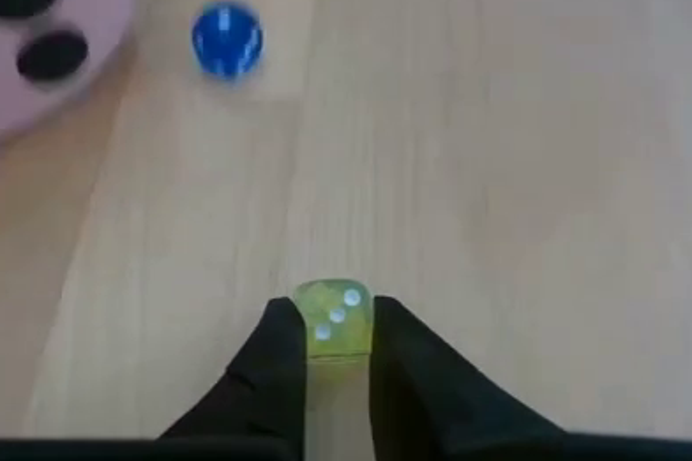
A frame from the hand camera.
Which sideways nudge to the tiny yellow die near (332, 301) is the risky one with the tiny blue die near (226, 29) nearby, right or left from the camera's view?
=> left
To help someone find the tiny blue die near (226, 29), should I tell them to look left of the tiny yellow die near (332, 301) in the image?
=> yes
